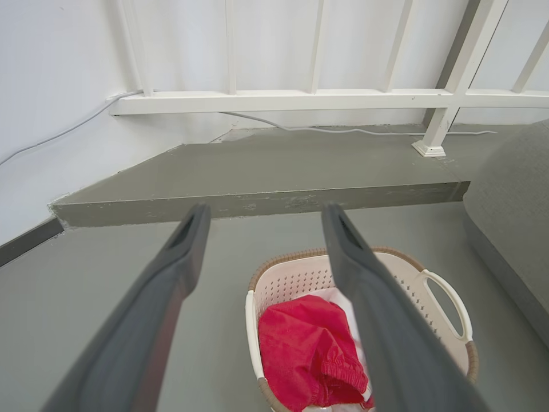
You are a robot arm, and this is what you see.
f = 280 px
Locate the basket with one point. x=291, y=281
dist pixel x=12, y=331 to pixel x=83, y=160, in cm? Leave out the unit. 37.0
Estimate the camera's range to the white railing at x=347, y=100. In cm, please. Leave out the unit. 69.0
